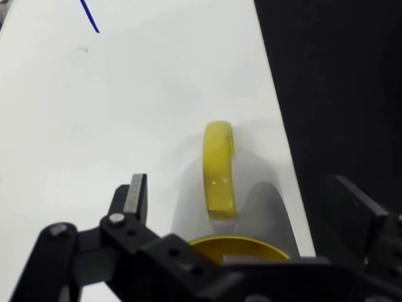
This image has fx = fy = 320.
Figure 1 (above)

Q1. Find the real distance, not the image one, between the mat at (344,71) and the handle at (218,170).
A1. 0.115 metres

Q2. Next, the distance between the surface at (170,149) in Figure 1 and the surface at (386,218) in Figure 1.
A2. 0.162 metres

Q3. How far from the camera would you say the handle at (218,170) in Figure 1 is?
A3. 0.167 metres

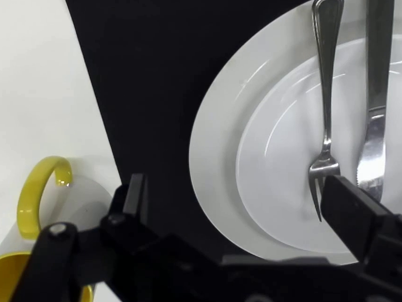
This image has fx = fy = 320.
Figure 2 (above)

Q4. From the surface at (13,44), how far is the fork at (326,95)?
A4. 0.235 metres

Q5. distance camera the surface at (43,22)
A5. 0.227 metres

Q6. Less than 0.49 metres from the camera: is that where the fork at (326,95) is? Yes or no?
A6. yes

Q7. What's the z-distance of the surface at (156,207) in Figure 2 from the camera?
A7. 0.314 metres

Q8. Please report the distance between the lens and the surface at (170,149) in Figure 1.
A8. 0.254 metres

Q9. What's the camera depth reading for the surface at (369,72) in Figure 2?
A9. 0.229 metres

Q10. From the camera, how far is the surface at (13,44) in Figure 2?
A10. 0.233 metres

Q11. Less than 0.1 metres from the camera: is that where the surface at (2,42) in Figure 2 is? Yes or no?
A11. no

